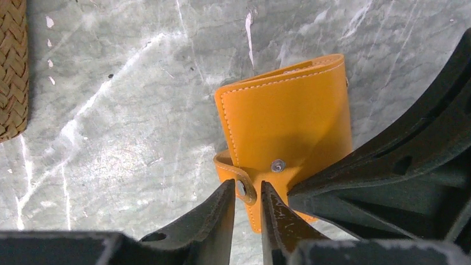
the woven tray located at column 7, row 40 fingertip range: 12.8 cm
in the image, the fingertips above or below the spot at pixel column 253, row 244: above
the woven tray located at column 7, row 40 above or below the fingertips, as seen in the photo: above
